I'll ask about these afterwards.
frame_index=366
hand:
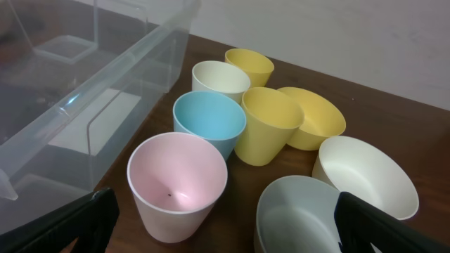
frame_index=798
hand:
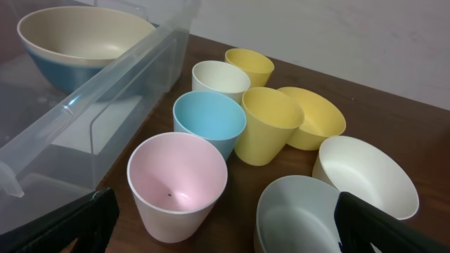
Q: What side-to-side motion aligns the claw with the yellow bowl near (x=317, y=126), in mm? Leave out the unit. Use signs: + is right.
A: 163
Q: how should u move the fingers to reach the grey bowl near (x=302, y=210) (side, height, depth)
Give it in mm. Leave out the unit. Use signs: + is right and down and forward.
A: 91, 127, 126
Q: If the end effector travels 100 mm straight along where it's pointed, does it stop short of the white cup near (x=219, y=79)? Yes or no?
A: Yes
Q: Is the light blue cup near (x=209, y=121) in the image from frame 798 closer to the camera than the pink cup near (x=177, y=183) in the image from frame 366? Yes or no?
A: No
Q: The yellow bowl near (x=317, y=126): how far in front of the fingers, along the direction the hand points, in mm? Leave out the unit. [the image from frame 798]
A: 289
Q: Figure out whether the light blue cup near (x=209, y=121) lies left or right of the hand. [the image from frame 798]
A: left
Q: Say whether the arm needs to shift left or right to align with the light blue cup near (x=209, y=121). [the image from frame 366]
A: left
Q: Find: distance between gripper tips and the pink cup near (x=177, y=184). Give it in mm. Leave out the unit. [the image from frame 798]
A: 157
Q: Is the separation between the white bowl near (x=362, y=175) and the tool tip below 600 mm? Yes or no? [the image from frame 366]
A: Yes
